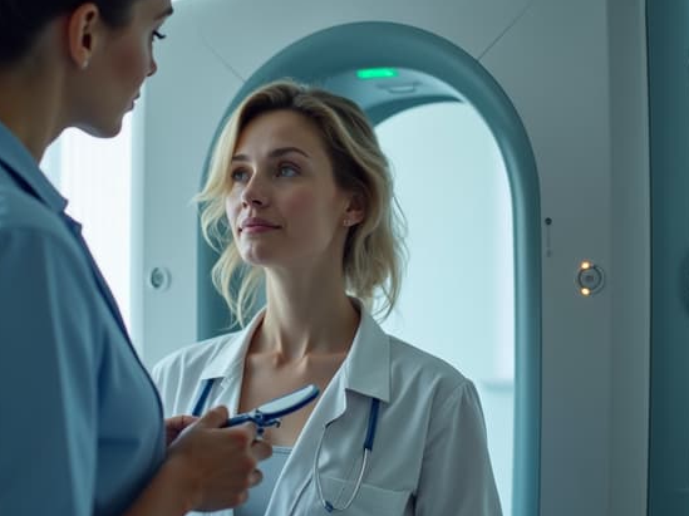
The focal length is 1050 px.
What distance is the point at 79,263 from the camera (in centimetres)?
72

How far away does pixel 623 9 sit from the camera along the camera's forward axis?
1700 mm

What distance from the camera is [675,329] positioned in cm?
170

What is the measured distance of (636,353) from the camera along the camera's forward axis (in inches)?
66.0

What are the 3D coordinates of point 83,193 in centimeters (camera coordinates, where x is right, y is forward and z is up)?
(-77, 312, 19)

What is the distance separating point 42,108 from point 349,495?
2.67 ft

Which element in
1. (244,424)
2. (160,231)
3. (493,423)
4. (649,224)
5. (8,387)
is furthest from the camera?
(493,423)

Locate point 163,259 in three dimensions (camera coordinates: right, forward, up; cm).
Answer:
(-34, 201, 0)

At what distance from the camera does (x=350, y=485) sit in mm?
1442

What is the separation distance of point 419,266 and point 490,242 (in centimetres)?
26

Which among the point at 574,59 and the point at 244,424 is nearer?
the point at 244,424

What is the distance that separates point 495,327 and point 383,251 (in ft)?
5.93

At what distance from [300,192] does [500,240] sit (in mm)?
1975

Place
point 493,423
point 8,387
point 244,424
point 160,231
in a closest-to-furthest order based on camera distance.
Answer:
point 8,387
point 244,424
point 160,231
point 493,423

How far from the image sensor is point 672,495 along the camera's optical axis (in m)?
1.70

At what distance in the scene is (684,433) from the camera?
172 cm

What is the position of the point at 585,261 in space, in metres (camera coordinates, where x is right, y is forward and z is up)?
(0.39, 1.70, -0.01)

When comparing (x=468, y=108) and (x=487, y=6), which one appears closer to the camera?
(x=487, y=6)

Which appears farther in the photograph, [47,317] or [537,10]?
[537,10]

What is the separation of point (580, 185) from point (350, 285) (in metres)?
0.42

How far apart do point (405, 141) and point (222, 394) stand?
2.15 m

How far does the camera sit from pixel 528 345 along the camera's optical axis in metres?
1.75

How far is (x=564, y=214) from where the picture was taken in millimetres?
1715
